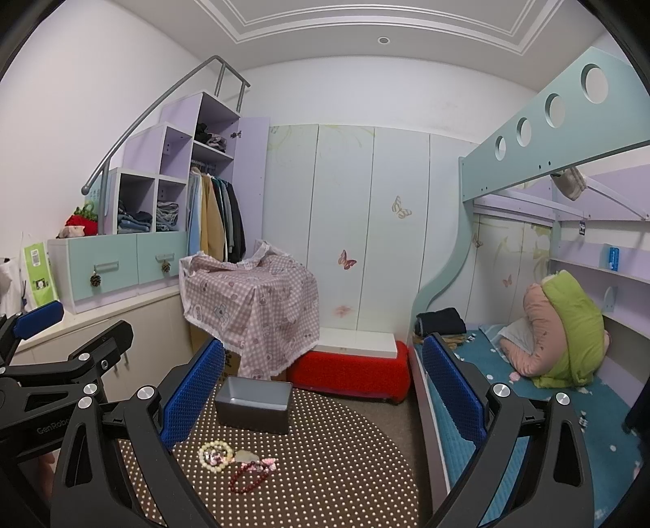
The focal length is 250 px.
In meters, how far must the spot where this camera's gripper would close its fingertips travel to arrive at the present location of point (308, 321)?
1.48

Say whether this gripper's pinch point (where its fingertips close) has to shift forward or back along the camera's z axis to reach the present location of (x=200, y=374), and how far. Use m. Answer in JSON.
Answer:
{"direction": "back", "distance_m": 0.044}

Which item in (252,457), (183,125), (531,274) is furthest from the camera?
(531,274)

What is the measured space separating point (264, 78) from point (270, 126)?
0.53 metres

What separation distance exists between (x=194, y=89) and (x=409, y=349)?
2.61 m

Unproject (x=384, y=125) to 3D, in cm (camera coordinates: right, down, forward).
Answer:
(46.5, -104.0, 154.9)

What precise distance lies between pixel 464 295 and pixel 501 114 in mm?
1520

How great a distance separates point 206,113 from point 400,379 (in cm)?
223.2

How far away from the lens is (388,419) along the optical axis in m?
1.31

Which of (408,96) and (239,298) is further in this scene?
(408,96)

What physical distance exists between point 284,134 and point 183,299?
53.41 inches

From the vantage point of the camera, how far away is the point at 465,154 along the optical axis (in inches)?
56.74

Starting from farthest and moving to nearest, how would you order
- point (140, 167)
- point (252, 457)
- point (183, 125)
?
point (183, 125)
point (140, 167)
point (252, 457)

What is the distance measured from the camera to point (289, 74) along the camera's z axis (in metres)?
1.60

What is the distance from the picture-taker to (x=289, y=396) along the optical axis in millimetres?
443

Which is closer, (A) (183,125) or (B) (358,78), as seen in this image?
(A) (183,125)

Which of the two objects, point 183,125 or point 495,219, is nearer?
point 183,125

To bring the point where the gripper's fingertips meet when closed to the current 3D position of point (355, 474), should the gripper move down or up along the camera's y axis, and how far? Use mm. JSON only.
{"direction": "down", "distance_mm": 301}

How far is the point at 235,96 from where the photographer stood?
5.518ft

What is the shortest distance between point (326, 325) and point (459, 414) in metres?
1.79

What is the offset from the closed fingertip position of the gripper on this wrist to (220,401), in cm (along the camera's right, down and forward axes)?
(-18.6, 20.7, 26.6)

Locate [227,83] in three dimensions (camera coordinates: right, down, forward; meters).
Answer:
(-0.824, -1.672, 1.673)

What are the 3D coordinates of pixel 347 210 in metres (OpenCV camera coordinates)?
(0.192, -0.409, 1.682)

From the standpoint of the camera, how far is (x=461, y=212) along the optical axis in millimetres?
1492

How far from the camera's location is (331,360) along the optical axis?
1464mm

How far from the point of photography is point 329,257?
5.758ft

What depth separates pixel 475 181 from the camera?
120.2 centimetres
